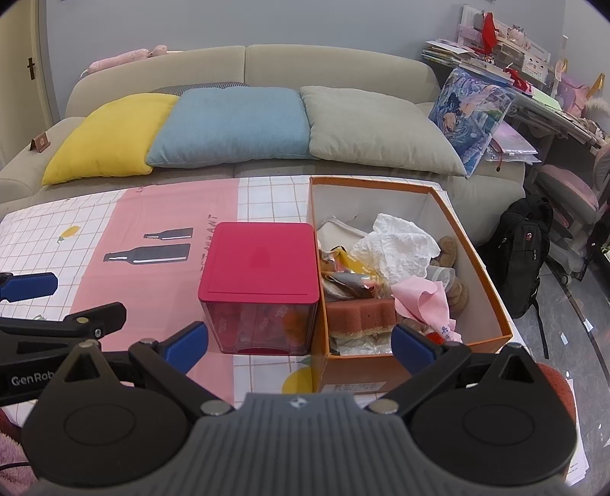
**Question:** please estimate depth for the orange-brown sponge near <362, 311>
Answer in mm. Say it as you would aloud.
**Answer:** two hundred seventy-six millimetres

**Question:** Would you say the magenta lidded box near <259, 282> sits under 690 millimetres away from the camera?
**Answer:** yes

**Question:** camera to the pink cloth near <423, 301> distance pls
Answer in mm. Say it as you would aloud.
**Answer:** two hundred seventy-nine millimetres

**Question:** What's the camera's distance to the tabletop near <266, 198> (mm)? Say it as you would aloud.
**Answer:** five hundred eighty-three millimetres

**Question:** Tell me by how much the crumpled white cloth near <396, 248> is farther from the camera than pixel <221, 295>. Answer in mm. Say it as you would aloud.
**Answer:** one hundred eighteen millimetres

**Question:** how far apart the pink cloth near <423, 301> and pixel <522, 243>
Answer in mm. Say it as you would aloud.
**Answer:** seven hundred fifty-one millimetres

**Question:** Camera-to-brown plush toy near <448, 250> range (mm)? Say it as you would aloud.
**Answer:** three hundred seventy-five millimetres

